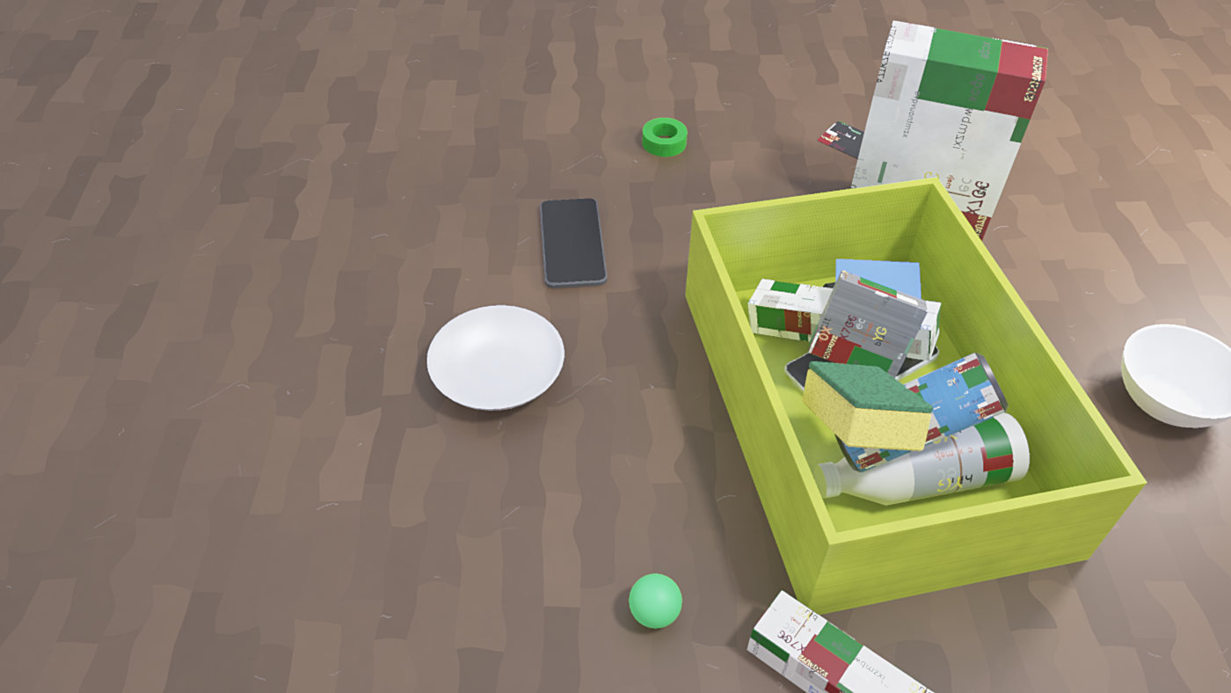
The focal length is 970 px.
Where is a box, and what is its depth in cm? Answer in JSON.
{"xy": [867, 324], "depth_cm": 87.9}
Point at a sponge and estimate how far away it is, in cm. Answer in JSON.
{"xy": [867, 406], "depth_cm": 74.3}
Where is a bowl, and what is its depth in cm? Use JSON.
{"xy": [1178, 375], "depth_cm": 96.7}
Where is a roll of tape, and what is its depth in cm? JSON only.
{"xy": [661, 143], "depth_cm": 118.9}
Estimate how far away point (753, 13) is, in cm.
143.0
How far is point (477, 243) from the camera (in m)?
1.10
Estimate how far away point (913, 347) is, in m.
0.92
